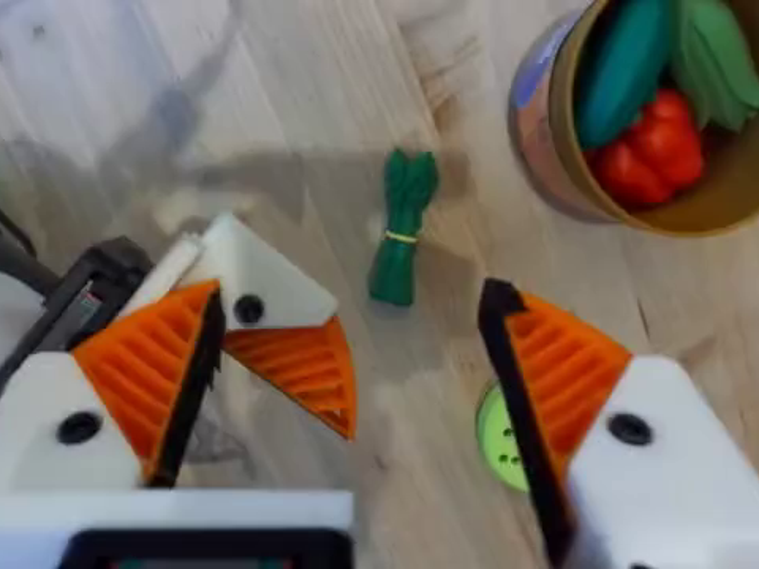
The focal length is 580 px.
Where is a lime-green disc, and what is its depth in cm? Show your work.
Pixel: (497, 440)
Edge pixels: (484, 395), (509, 485)
Apparent size = sqrt((509 - 484)**2 + (485 - 395)**2) = 93 px
Real size ~ 6.4 cm
Distance from the camera = focal length * real size / apparent size = 580 * 6.4 / 93 = 39.9 cm
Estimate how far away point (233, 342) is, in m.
0.217
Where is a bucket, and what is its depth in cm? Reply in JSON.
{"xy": [756, 163], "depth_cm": 31.5}
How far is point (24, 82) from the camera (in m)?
0.344
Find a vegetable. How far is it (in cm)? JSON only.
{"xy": [647, 165], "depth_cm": 32.6}
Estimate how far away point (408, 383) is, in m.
0.399
